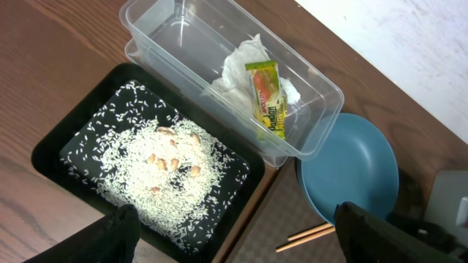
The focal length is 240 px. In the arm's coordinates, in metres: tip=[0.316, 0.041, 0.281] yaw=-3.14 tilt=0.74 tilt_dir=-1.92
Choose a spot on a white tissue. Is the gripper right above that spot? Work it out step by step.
White tissue: at (231, 85)
Spot straight below the gripper: (177, 193)
Error right in the image ≈ 0.076 m
Error up in the image ≈ 0.181 m
Image right, in the arm's axes = (cos(yaw), sin(yaw)) = (cos(-3.14), sin(-3.14)) = (-1.000, -0.002)
Image up, in the arm's axes = (-sin(yaw), cos(yaw)) = (0.002, -1.000)
Move = error right * image right + error up * image up = 0.076 * (-1.000, -0.002) + 0.181 * (0.002, -1.000) = (-0.076, -0.181) m
Goal = tip + move = (0.316, 0.041) + (-0.076, -0.181) = (0.240, -0.140) m
Length of the move = sqrt((-0.076)^2 + (-0.181)^2) = 0.196 m
Lined up (within 0.02 m)? 0.196 >= 0.02, so no
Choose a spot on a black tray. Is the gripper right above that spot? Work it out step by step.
Black tray: at (61, 139)
Spot straight below the gripper: (177, 193)
Error right in the image ≈ -0.165 m
Error up in the image ≈ 0.071 m
Image right, in the arm's axes = (cos(yaw), sin(yaw)) = (cos(-3.14), sin(-3.14)) = (-1.000, -0.002)
Image up, in the arm's axes = (-sin(yaw), cos(yaw)) = (0.002, -1.000)
Move = error right * image right + error up * image up = -0.165 * (-1.000, -0.002) + 0.071 * (0.002, -1.000) = (0.165, -0.071) m
Goal = tip + move = (0.316, 0.041) + (0.165, -0.071) = (0.481, -0.030) m
Length of the move = sqrt(0.165^2 + (-0.071)^2) = 0.180 m
Lined up (within 0.02 m)? 0.180 >= 0.02, so no
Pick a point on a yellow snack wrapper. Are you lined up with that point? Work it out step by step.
Yellow snack wrapper: at (268, 96)
Spot straight below the gripper: (177, 193)
Error right in the image ≈ 0.135 m
Error up in the image ≈ 0.161 m
Image right, in the arm's axes = (cos(yaw), sin(yaw)) = (cos(-3.14), sin(-3.14)) = (-1.000, -0.002)
Image up, in the arm's axes = (-sin(yaw), cos(yaw)) = (0.002, -1.000)
Move = error right * image right + error up * image up = 0.135 * (-1.000, -0.002) + 0.161 * (0.002, -1.000) = (-0.135, -0.161) m
Goal = tip + move = (0.316, 0.041) + (-0.135, -0.161) = (0.181, -0.120) m
Length of the move = sqrt((-0.135)^2 + (-0.161)^2) = 0.210 m
Lined up (within 0.02 m)? 0.210 >= 0.02, so no
